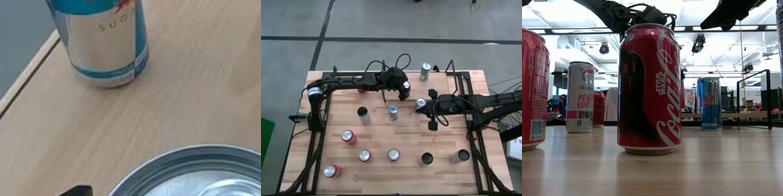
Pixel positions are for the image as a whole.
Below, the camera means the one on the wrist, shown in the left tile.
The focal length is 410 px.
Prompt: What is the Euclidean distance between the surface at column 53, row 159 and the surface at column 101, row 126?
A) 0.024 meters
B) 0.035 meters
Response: B)

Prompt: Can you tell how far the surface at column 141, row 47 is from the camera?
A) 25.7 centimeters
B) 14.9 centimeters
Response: A)

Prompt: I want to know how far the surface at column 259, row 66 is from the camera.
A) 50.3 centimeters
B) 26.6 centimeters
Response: B)

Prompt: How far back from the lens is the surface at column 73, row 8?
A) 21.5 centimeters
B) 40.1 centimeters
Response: A)

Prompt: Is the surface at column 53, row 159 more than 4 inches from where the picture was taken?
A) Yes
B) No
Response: A)

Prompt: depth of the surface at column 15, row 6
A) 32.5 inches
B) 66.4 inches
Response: B)

